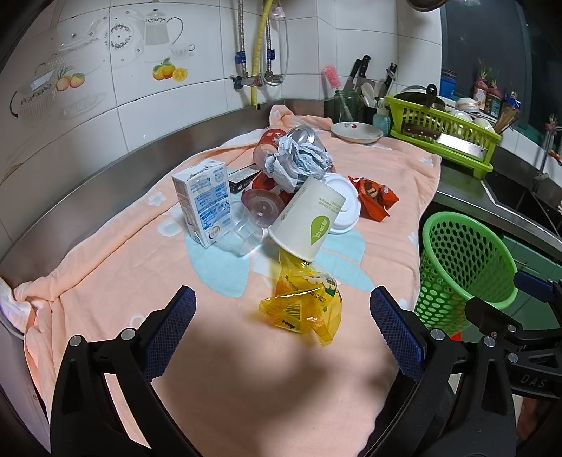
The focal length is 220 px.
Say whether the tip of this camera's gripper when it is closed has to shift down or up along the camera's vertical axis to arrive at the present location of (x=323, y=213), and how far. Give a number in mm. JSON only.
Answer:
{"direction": "up", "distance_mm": 49}

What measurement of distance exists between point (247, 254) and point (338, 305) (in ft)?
0.495

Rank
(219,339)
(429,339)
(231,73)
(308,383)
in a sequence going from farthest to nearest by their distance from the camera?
(231,73)
(219,339)
(308,383)
(429,339)

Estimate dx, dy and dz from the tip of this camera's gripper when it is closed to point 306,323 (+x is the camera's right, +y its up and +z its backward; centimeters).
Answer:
(1.9, -4.4, -3.4)

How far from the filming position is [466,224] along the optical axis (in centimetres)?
38.7

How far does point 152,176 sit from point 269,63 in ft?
1.718

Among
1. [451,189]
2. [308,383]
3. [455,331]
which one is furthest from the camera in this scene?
[451,189]

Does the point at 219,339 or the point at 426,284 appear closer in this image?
the point at 219,339

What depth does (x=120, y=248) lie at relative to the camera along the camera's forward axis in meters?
0.295

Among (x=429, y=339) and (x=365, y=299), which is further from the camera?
(x=365, y=299)

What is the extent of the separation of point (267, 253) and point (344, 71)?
92.1 centimetres

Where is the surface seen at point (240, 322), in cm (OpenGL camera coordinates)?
(-4.4, -10.0, -20.8)

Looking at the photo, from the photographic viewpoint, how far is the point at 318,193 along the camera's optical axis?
0.232m

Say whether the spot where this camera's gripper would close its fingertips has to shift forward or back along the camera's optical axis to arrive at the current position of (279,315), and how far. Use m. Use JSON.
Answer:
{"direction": "forward", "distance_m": 0.038}

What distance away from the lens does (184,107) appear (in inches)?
17.03

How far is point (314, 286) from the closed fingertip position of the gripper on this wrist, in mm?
55

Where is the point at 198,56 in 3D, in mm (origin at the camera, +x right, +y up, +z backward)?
(-213, 430, -391)

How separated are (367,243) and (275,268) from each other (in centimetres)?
13.5

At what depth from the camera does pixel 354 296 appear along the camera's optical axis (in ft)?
0.754

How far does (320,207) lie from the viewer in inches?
9.09

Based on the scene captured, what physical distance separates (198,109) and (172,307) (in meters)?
0.542

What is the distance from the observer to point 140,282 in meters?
0.244

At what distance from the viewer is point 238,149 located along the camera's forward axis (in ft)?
1.809

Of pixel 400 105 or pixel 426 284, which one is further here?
pixel 400 105

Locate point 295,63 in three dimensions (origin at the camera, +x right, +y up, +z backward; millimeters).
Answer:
(48, 619, -651)

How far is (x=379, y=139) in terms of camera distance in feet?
2.072

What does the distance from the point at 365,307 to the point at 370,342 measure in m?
0.044
